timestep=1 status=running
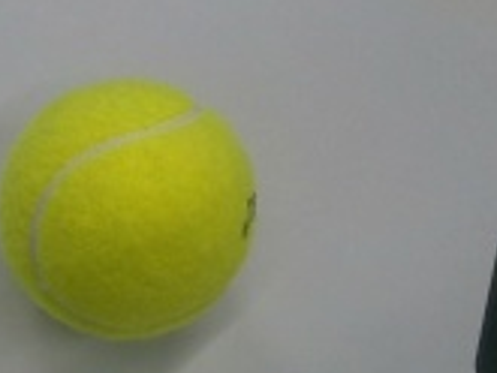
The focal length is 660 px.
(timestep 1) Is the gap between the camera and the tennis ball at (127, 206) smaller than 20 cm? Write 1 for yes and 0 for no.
1
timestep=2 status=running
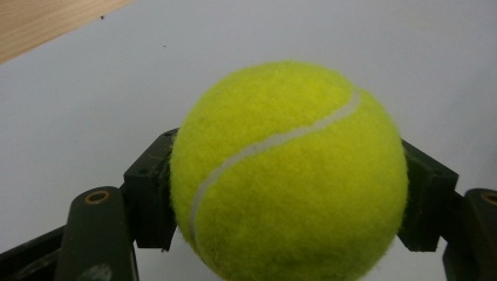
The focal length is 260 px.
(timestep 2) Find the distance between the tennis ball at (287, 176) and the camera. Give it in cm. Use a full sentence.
Looking through the camera, the tennis ball at (287, 176) is about 5.5 cm away.
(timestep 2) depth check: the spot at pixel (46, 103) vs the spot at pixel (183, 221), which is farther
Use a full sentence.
Of the spot at pixel (46, 103) and the spot at pixel (183, 221), the camera is farther from the spot at pixel (46, 103).
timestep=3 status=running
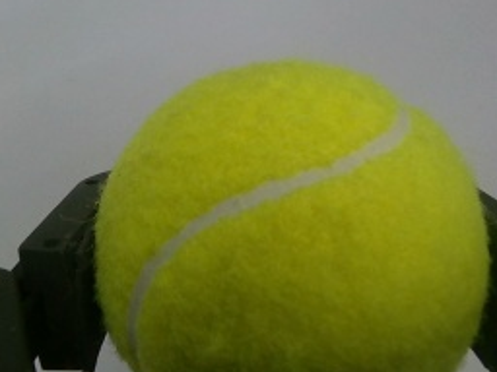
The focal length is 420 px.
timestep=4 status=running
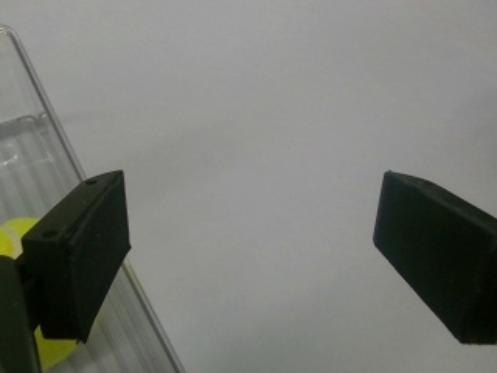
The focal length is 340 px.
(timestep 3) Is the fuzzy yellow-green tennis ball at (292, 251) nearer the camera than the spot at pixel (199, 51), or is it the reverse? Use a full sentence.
Looking at the fuzzy yellow-green tennis ball at (292, 251) and the spot at pixel (199, 51), the camera sits closer to the fuzzy yellow-green tennis ball at (292, 251).
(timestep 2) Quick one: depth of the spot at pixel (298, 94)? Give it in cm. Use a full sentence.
The camera depth at the spot at pixel (298, 94) is 6.1 cm.
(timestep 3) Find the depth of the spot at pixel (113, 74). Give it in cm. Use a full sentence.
The range from the camera to the spot at pixel (113, 74) is 23.0 cm.
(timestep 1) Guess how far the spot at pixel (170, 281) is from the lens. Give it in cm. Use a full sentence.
The distance from the camera to the spot at pixel (170, 281) is 14.3 cm.
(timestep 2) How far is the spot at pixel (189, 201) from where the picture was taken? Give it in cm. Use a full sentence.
The spot at pixel (189, 201) is at a depth of 6.3 cm.
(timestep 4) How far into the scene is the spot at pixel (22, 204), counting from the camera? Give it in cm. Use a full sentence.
The spot at pixel (22, 204) has a depth from the camera of 19.3 cm.
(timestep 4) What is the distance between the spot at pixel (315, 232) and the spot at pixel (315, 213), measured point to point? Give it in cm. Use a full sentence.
Measured in 3D, the distance from the spot at pixel (315, 232) to the spot at pixel (315, 213) is 1.5 cm.
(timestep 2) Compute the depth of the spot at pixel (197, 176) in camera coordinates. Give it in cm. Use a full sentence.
The spot at pixel (197, 176) lies at roughly 6.1 cm from the camera.
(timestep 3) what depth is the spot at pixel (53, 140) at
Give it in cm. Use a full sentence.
From where the picture was taken, the spot at pixel (53, 140) is about 21.1 cm away.
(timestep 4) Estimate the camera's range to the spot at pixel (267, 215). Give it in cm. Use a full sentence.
The spot at pixel (267, 215) appears at a camera distance of 24.5 cm.
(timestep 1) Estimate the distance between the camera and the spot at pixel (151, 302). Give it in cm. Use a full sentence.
Seen from the camera, the spot at pixel (151, 302) lies at a depth of 14.5 cm.
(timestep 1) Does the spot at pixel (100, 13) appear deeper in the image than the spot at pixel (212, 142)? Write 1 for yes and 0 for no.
1
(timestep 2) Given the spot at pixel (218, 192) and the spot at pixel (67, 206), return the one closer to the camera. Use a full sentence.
The nearer to the camera, of the spot at pixel (218, 192) and the spot at pixel (67, 206), is the spot at pixel (218, 192).
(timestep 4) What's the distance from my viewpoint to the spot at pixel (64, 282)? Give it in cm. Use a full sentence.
The picture puts the spot at pixel (64, 282) at a depth of 6.5 cm.
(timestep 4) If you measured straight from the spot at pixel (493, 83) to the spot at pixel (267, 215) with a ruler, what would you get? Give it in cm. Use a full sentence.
The 3D distance between the spot at pixel (493, 83) and the spot at pixel (267, 215) comes to 32.7 cm.
